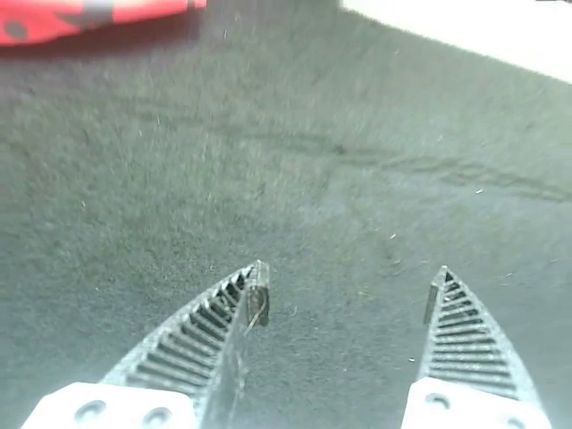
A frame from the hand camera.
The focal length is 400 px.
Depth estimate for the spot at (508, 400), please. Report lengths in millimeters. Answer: Approx. 77 millimeters
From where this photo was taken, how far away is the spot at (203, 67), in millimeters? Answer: Approx. 237 millimeters
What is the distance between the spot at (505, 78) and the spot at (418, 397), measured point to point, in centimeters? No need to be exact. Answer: Approx. 29 centimeters
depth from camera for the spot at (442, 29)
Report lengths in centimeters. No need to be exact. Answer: Approx. 30 centimeters
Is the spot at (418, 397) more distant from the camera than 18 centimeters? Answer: No
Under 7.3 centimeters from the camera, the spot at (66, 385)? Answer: No
